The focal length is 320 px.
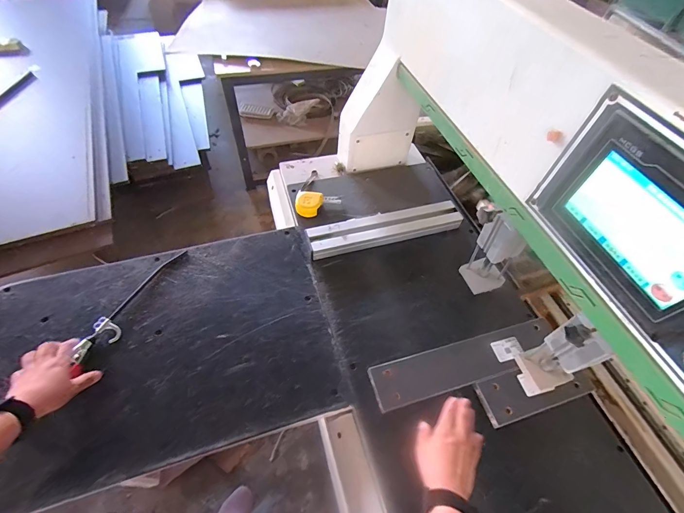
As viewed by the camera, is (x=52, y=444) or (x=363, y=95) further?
(x=363, y=95)

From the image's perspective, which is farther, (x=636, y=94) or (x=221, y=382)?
(x=221, y=382)

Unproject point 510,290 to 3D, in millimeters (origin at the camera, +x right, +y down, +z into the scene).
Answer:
(402, 80, 773)

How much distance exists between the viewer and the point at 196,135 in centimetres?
169.0

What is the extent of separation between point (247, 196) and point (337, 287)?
1331 millimetres

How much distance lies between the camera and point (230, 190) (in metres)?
1.852

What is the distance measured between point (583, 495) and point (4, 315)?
1120 mm

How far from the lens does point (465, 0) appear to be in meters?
0.523

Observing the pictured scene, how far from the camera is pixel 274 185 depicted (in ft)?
3.292

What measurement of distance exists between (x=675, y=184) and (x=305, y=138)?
1.961m

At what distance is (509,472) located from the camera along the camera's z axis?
571 mm

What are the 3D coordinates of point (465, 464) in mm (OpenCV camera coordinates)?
(181, 306, 478)

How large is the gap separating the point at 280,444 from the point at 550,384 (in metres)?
1.007

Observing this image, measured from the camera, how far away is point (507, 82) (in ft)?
1.541

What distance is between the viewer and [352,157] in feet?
3.092

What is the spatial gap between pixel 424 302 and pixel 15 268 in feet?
4.140

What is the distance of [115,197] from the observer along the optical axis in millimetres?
1425

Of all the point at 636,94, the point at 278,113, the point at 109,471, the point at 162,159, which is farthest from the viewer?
the point at 278,113

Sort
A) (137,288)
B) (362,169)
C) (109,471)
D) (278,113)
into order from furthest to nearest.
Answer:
(278,113), (362,169), (137,288), (109,471)

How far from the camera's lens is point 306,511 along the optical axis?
115.1cm

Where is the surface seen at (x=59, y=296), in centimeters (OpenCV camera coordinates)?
(-59.8, 8.5, 68.8)

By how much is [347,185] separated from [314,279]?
33.8 centimetres

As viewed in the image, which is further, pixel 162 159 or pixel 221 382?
pixel 162 159
